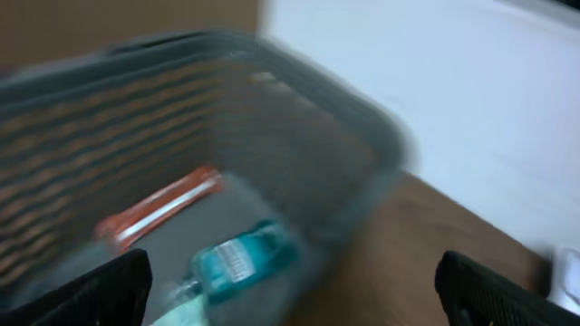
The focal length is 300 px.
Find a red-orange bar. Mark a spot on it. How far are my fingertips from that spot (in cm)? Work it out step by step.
Where the fingertips would meet: pixel (288, 267), depth ~ 9.5 cm
Red-orange bar: pixel (159, 207), depth ~ 44.7 cm
Ahead = object depth - fingertip depth = 44.7 - 9.5 = 35.2 cm
Right of the fingertips ~ -20.0 cm
Down from the fingertips ~ 3.4 cm
Total distance = sqrt(ahead**2 + right**2 + down**2) = sqrt(35.2**2 + (-20.0)**2 + 3.4**2) = 40.6 cm
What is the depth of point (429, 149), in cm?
61.0
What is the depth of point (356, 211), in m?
0.236
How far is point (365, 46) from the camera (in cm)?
58.5
